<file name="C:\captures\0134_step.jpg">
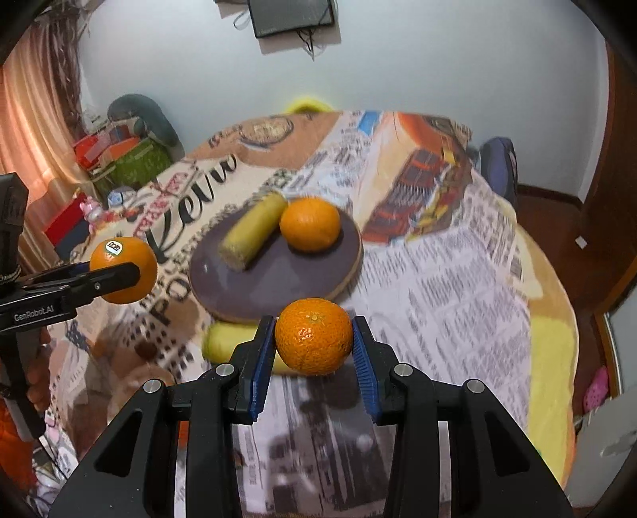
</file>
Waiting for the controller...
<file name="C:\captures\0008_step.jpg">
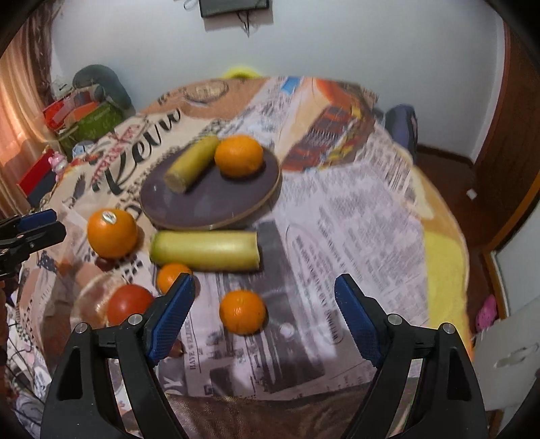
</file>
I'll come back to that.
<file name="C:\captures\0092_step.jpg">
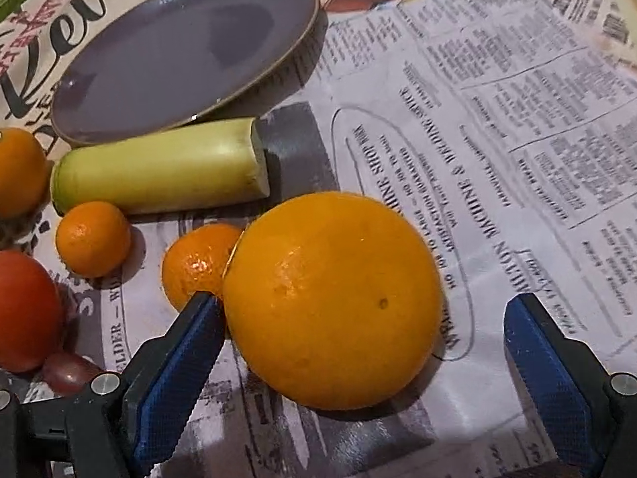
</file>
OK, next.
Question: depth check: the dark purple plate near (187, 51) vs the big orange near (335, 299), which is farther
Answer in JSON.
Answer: {"answer": "dark purple plate"}

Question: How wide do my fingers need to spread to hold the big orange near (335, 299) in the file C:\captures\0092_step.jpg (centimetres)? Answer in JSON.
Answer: {"answer_cm": 5.7}

